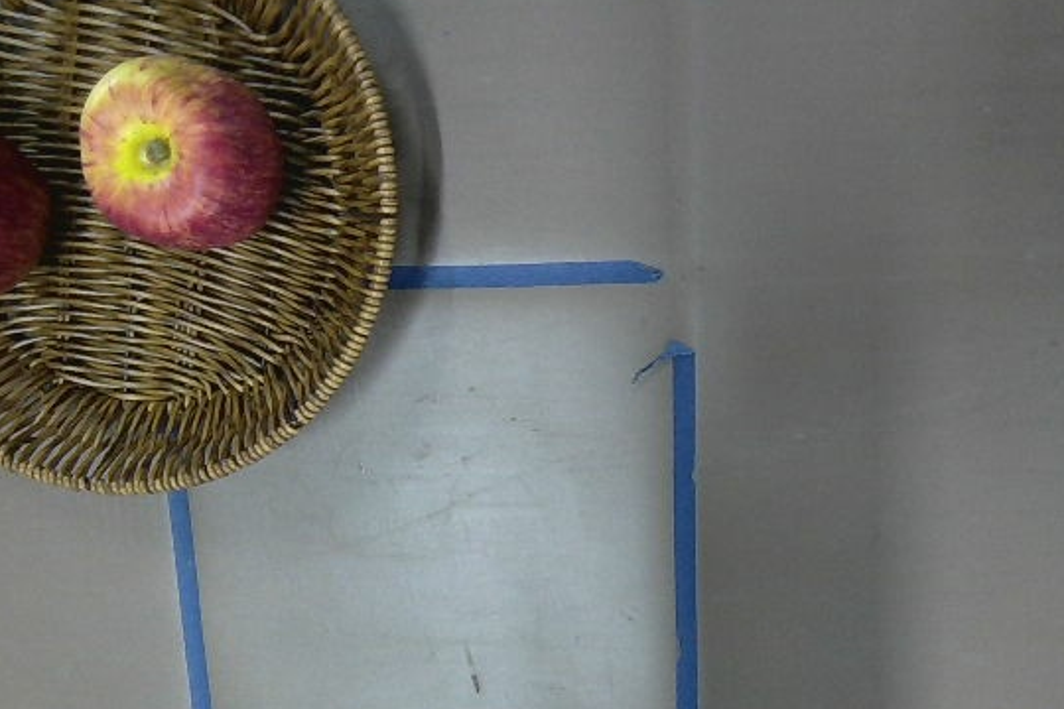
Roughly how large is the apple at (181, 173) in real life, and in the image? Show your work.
Actual size ≈ 6.7 cm
Opposite edges: (181, 58), (181, 247)
Size in the image = 247 - 58 = 189 px
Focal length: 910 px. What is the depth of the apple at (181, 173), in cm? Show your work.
Distance from the camera = focal length × actual size / size in the image = 910 × 6.7 / 189 = 32.3 cm
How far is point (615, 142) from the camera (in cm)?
38.0
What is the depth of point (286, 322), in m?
0.391
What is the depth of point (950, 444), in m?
0.397
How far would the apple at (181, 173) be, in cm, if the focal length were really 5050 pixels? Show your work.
Distance from the camera = focal length × actual size / size in the image = 5050 × 6.7 / 189 = 179.0 cm
